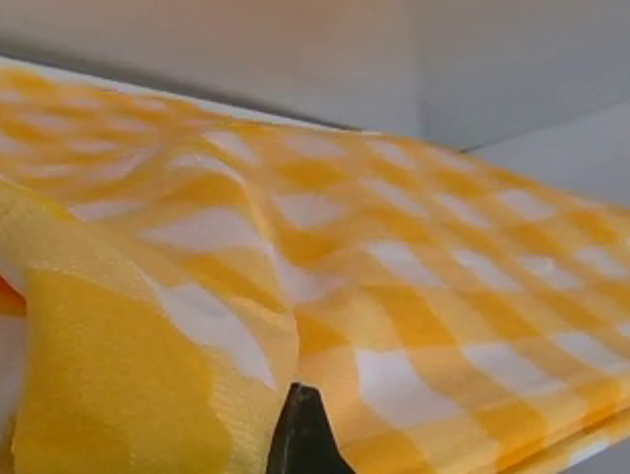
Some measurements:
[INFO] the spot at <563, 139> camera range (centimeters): 98
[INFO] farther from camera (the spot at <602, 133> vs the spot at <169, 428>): spot at <602, 133>
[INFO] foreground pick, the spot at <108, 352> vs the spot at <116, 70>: spot at <108, 352>
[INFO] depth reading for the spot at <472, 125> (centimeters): 94
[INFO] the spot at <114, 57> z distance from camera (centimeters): 61
